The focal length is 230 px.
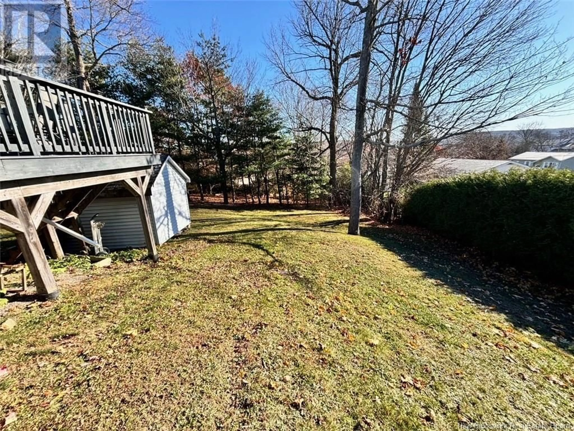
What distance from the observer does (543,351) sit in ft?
9.78

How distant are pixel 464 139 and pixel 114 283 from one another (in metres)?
13.1

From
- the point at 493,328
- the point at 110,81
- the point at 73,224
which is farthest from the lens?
the point at 110,81

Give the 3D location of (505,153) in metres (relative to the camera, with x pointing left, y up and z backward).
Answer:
(-27.61, 7.81, -29.17)

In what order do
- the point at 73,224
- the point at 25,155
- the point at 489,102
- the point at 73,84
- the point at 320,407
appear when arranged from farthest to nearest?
the point at 73,84 > the point at 489,102 > the point at 73,224 > the point at 25,155 > the point at 320,407

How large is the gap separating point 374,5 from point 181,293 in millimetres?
8737

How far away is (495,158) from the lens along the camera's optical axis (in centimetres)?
2934

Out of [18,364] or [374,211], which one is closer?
[18,364]

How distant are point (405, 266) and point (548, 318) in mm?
2307

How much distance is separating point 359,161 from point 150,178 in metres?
6.18

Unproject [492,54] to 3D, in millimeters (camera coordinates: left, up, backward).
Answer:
(-7026, 5492, -7898)

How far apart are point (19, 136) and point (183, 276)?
2.85m

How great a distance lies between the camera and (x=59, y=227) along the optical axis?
4355 millimetres

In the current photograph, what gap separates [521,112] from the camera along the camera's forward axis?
5719 millimetres

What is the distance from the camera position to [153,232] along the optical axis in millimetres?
6137

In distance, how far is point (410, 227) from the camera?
9.88 metres

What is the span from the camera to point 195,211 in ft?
38.2

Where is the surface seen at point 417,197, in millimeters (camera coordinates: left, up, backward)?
(-5440, 736, -9594)

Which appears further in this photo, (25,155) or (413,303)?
(413,303)

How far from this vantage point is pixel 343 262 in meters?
5.23

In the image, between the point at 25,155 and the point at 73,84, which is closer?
the point at 25,155

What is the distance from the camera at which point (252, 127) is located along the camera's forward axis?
13750 millimetres

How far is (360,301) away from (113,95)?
17831 millimetres
